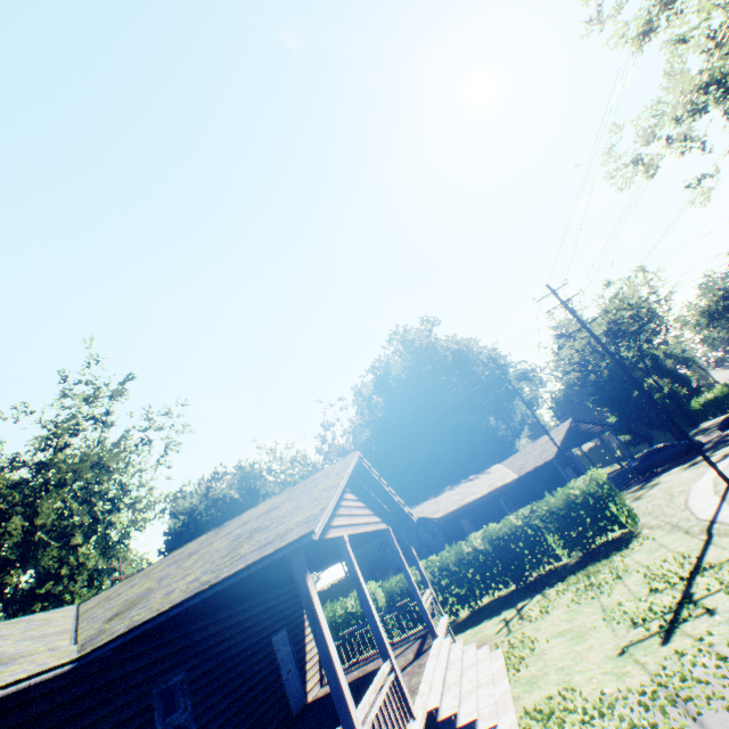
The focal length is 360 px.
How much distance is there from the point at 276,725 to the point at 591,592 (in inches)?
406

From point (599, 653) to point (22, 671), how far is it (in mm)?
10728

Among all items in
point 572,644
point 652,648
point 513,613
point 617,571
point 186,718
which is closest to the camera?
point 652,648

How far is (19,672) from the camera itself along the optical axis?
5219 millimetres

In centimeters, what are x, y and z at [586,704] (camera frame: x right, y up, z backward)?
(406, -623, -668)

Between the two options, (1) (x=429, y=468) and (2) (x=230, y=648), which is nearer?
(2) (x=230, y=648)

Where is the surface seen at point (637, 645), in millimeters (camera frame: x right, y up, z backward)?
(5727, -5895, -7652)

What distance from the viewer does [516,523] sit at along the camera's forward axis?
56.3 feet

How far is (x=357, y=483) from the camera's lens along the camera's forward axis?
11.9 metres

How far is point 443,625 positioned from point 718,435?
3356 centimetres

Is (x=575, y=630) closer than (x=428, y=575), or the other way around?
(x=575, y=630)

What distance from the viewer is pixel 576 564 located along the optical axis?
1565 centimetres

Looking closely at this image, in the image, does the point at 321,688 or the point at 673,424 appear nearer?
the point at 321,688

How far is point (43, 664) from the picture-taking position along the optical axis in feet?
18.0

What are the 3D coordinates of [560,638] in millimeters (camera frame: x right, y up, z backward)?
(5252, -7322, -9742)

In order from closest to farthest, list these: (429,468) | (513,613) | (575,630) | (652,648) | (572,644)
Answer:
(652,648)
(572,644)
(575,630)
(513,613)
(429,468)

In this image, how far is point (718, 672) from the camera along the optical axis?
229 inches

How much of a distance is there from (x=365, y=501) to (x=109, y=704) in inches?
278

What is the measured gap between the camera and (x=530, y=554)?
16469 millimetres

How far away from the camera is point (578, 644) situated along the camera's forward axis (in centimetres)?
898

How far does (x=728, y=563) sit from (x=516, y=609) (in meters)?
7.44

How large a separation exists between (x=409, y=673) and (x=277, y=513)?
5.83m

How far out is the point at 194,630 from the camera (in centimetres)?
948
